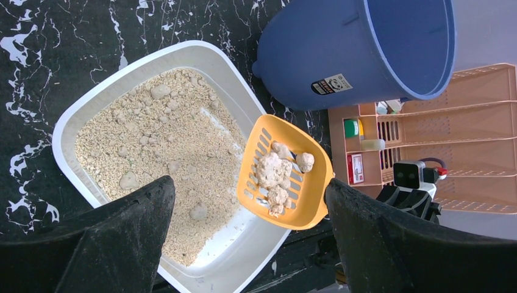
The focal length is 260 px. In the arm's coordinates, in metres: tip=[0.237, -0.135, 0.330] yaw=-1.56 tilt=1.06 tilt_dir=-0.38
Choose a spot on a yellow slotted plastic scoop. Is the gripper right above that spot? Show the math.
Yellow slotted plastic scoop: pixel (308, 204)
Spot straight below the gripper: (141, 170)
Error right in the picture ≈ 0.131 m
Error up in the picture ≈ -0.034 m
Picture right, in the arm's axes = (cos(yaw), sin(yaw)) = (cos(-1.56), sin(-1.56)) = (0.011, -1.000)
Picture up, in the arm's axes = (-sin(yaw), cos(yaw)) = (1.000, 0.011)
Move = error right × picture right + error up × picture up = 0.131 × (0.011, -1.000) + (-0.034) × (1.000, 0.011) = (-0.033, -0.131) m
Target = tip + move = (0.237, -0.135) + (-0.033, -0.131) = (0.204, -0.266) m
Distance to move = √((-0.033)² + (-0.131)²) = 0.135 m
Lined up (within 0.02 m)? 0.135 ≥ 0.02, so no
